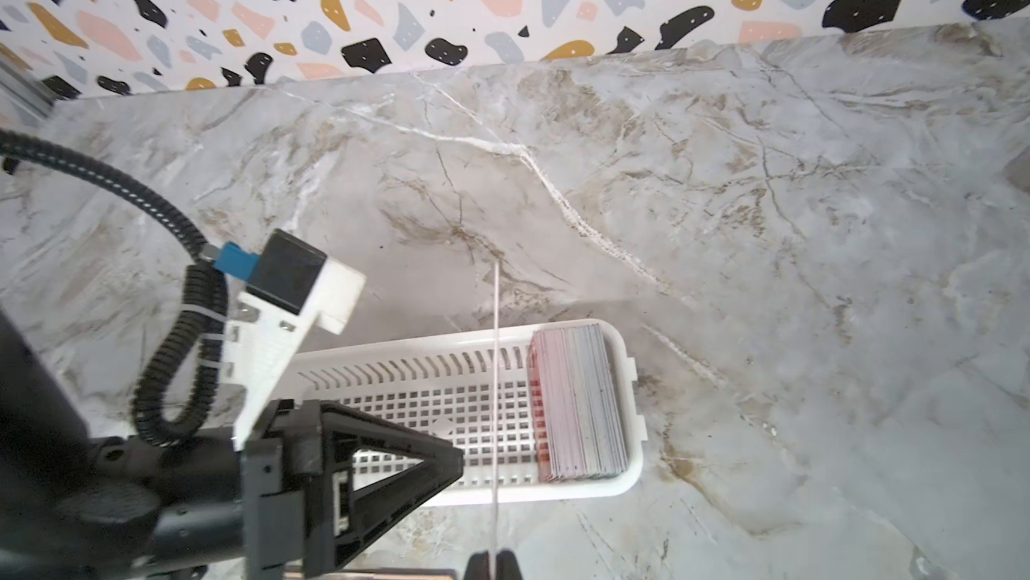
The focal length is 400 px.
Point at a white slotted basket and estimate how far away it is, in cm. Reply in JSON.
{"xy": [419, 381], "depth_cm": 32.4}
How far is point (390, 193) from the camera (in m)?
0.400
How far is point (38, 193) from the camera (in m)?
0.515
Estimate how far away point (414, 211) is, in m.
0.386
